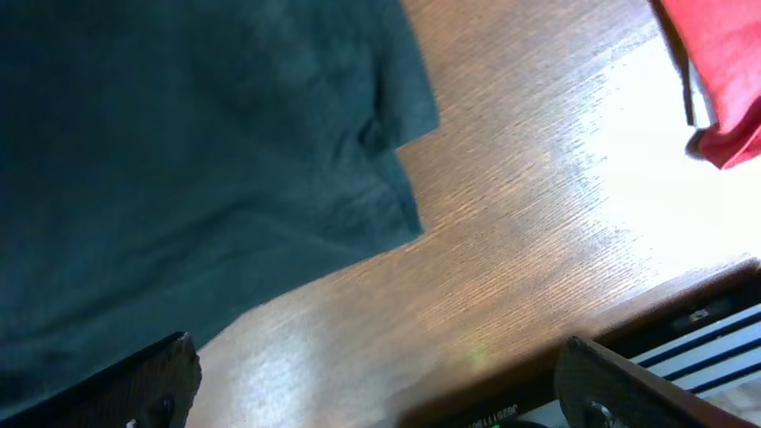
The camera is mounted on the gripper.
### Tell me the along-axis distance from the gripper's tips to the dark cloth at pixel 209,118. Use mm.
It's 150 millimeters.

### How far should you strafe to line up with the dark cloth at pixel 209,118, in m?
0.097 meters left, roughly.

